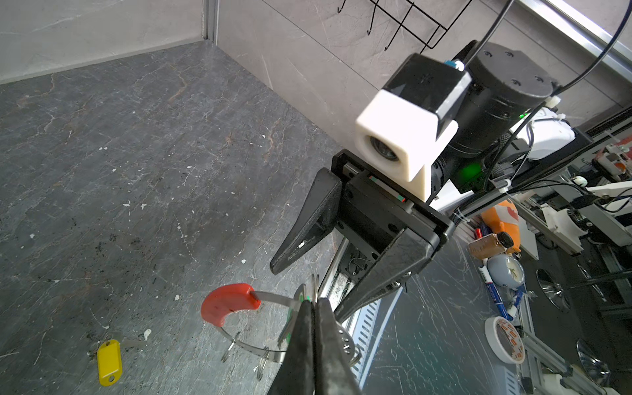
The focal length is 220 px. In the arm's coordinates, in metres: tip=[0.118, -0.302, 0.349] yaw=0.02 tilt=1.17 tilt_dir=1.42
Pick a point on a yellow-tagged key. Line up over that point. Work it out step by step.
Yellow-tagged key: at (108, 354)
Going straight down, the gripper lands at: (232, 360)
Gap right in the picture: about -0.158 m
Gap up in the picture: about 0.005 m
Picture right, in the arm's axes = (cos(yaw), sin(yaw)) = (cos(0.02), sin(0.02)) = (1.000, 0.020)
Picture up, in the arm's axes = (-sin(yaw), cos(yaw)) = (-0.020, 1.000)
Move = gap right * picture right + gap up * picture up = -0.158 * (1.000, 0.020) + 0.005 * (-0.020, 1.000) = (-0.158, 0.002) m
New position = tip + move = (0.118, -0.302) + (-0.158, 0.002) = (-0.040, -0.300) m
Length of the move = sqrt((-0.158)^2 + 0.002^2) = 0.158 m
Lined up before moving (within 0.02 m)? 0.158 >= 0.02, so no
